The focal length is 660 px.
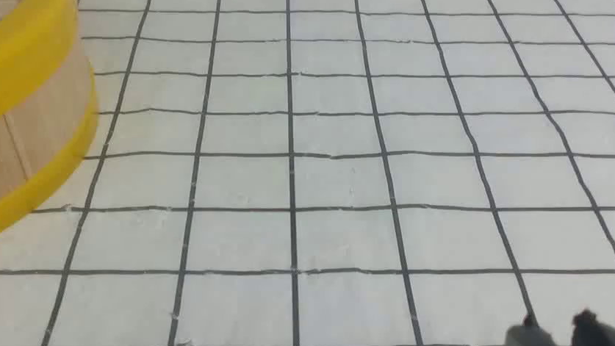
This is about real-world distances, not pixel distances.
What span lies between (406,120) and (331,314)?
0.459 ft

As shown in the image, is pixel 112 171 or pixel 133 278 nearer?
pixel 133 278

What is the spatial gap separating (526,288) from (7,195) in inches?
8.85

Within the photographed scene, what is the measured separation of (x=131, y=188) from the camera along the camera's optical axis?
1.042 feet

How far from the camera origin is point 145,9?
458mm

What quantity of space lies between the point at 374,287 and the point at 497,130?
132 mm

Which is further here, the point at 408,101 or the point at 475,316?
the point at 408,101

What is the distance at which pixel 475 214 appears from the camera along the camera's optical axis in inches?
12.10

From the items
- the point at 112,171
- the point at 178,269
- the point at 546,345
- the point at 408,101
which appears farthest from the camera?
the point at 408,101

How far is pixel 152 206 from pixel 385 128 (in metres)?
0.130

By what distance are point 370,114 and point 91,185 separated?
0.497 ft

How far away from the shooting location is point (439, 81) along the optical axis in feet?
1.294

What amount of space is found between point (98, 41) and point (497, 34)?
0.255 m

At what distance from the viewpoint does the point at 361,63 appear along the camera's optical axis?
0.408 m

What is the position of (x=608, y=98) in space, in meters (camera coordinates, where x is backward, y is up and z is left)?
(-0.383, 0.042, -0.169)

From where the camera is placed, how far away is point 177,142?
0.345 meters

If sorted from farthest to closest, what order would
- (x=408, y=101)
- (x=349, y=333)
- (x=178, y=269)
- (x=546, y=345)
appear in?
(x=408, y=101) → (x=178, y=269) → (x=349, y=333) → (x=546, y=345)

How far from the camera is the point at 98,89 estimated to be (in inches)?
15.06

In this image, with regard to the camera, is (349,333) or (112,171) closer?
(349,333)

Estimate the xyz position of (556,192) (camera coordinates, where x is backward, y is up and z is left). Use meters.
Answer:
(-0.321, -0.009, -0.119)

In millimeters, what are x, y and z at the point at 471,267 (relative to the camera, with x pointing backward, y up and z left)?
(-282, -40, -69)

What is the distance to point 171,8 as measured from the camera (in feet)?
1.510

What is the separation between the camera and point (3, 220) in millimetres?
293
